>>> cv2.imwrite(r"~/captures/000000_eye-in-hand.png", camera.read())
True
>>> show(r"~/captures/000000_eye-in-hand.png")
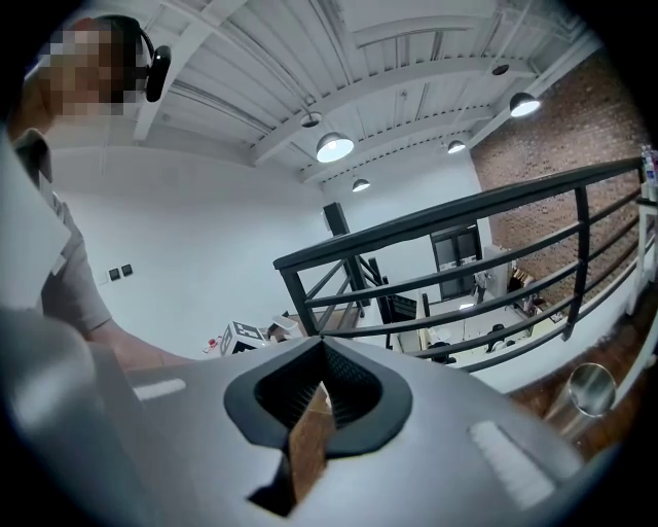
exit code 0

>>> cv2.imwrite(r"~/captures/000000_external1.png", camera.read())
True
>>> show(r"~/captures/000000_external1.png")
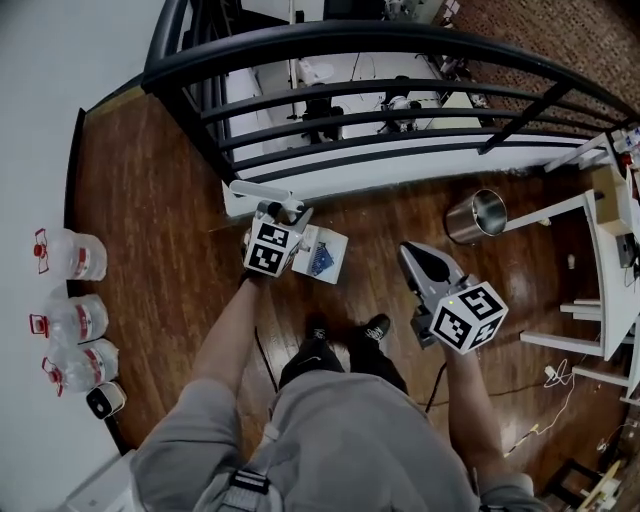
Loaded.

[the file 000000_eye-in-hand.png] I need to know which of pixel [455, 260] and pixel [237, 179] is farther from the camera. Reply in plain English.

Pixel [455, 260] lies farther out.

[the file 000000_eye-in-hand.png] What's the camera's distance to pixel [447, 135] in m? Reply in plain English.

Its depth is about 3.6 m.

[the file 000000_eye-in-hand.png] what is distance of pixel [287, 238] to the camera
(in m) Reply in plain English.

Roughly 3.0 m from the viewpoint.

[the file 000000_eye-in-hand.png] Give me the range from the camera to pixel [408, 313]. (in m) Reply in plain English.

Pixel [408, 313] sits about 4.7 m away.

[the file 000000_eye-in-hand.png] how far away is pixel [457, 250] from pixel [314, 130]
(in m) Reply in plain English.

They're about 6.2 m apart.

